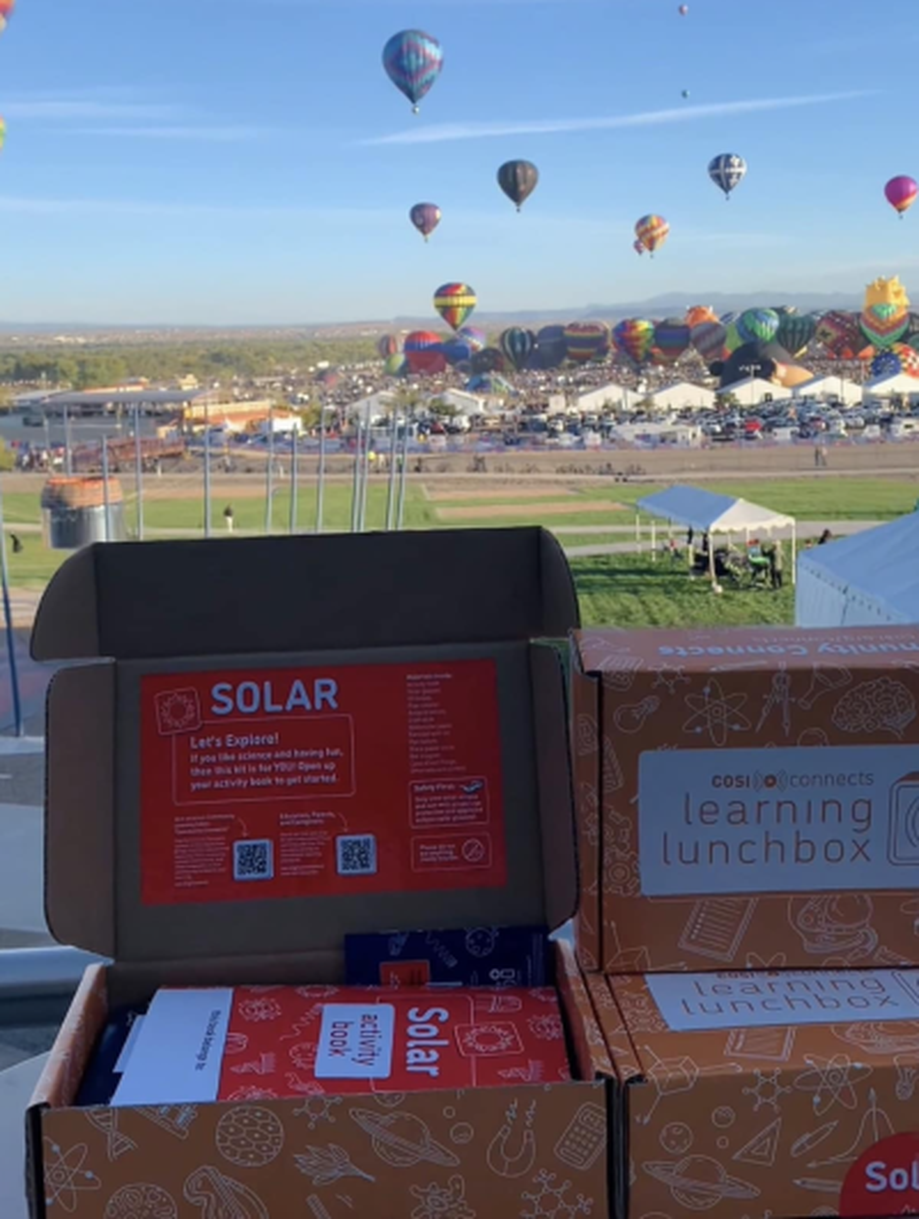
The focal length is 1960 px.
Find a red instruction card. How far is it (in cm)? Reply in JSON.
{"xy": [320, 781], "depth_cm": 103.7}
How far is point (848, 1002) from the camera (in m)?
0.95
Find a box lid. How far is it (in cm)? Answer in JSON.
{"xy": [295, 634], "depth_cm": 105.1}
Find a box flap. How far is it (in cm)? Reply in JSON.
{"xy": [304, 593], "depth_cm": 105.0}
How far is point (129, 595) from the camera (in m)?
1.04
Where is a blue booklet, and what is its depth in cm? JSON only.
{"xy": [451, 958], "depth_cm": 102.3}
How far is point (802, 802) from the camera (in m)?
0.99
